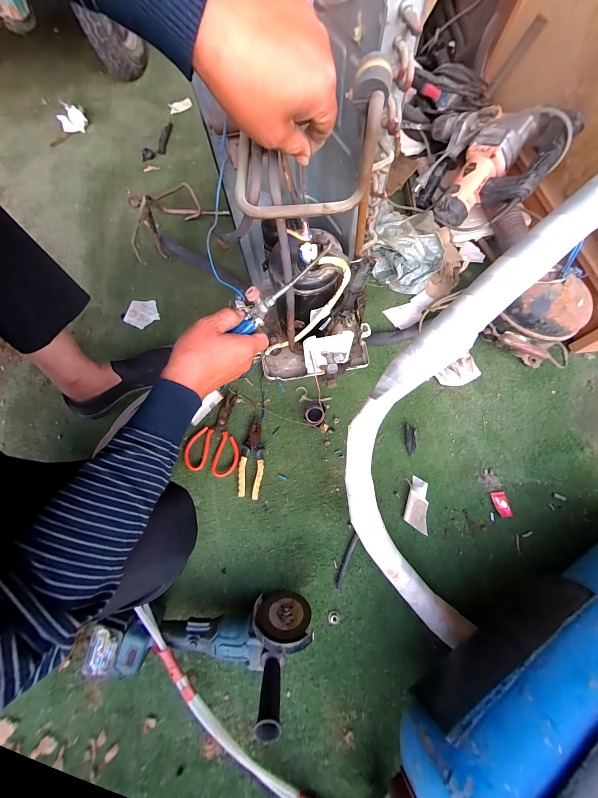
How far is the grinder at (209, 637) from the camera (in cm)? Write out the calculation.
Edge pixels: (89, 641), (280, 713)
Real size parallel to the image plane: about 32.1 cm
Size in pixels = sqrt((280 - 89)^2 + (713 - 641)^2) = 204 px
Focal length: about 270 px
Depth = focal length * real size / size in pixels = 270 * 32.1 / 204 = 42.5 cm
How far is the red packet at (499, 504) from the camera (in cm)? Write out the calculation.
Edge pixels: (496, 491), (506, 518)
Real size parallel to the image plane: about 6.1 cm
Size in pixels = sqrt((506 - 496)^2 + (518 - 491)^2) = 29 px
Depth = focal length * real size / size in pixels = 270 * 6.1 / 29 = 56.8 cm
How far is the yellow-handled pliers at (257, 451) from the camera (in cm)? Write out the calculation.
Edge pixels: (253, 417), (244, 497)
Real size parallel to the image plane: about 17.9 cm
Size in pixels = sqrt((253 - 244)^2 + (497 - 417)^2) = 81 px
Depth = focal length * real size / size in pixels = 270 * 17.9 / 81 = 59.7 cm
